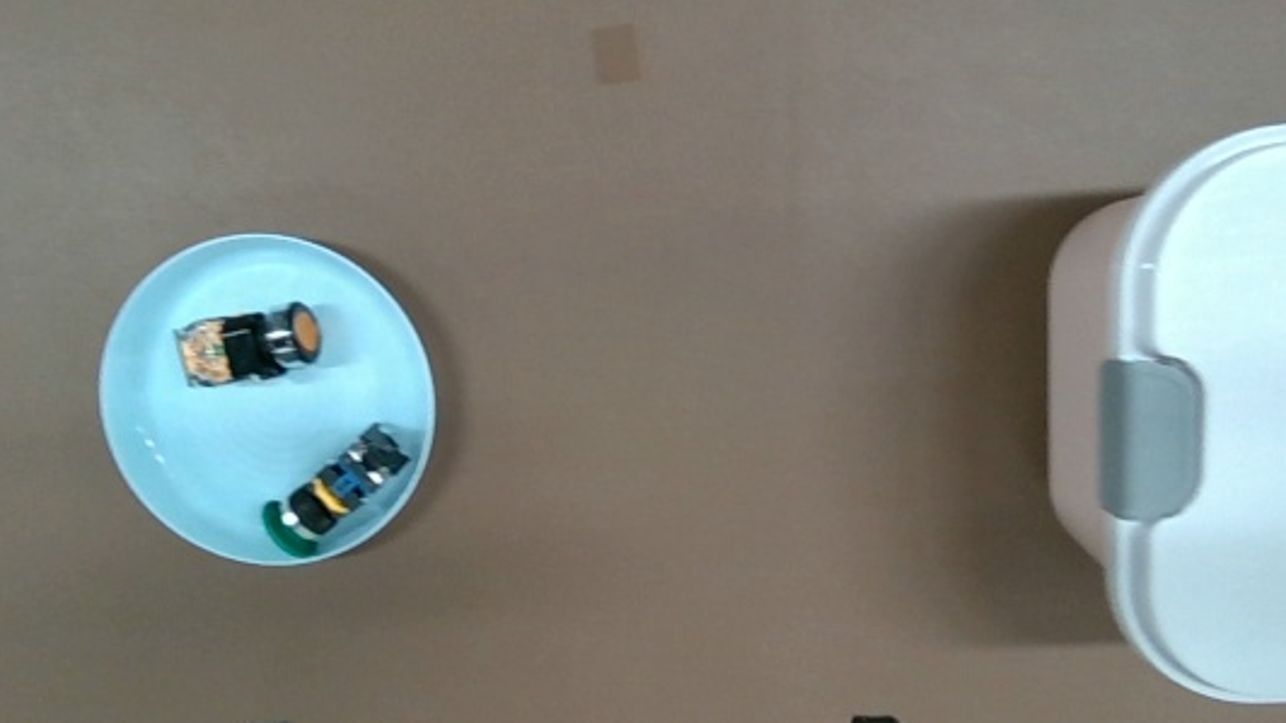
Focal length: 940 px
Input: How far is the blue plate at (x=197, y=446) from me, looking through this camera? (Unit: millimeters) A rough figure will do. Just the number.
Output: 536
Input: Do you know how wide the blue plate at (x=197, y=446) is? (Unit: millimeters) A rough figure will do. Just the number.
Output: 189
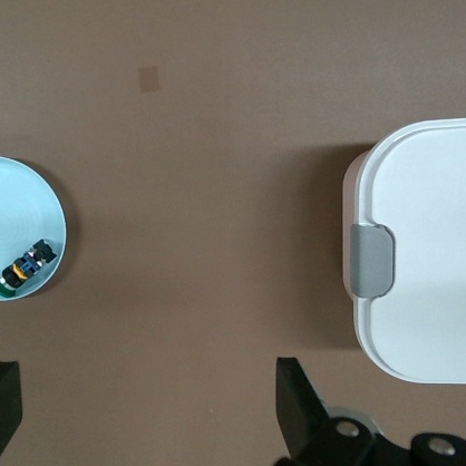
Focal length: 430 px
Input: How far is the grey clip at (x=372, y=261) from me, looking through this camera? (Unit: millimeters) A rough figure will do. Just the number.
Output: 373
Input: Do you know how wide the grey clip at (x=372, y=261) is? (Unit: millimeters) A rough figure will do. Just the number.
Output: 36
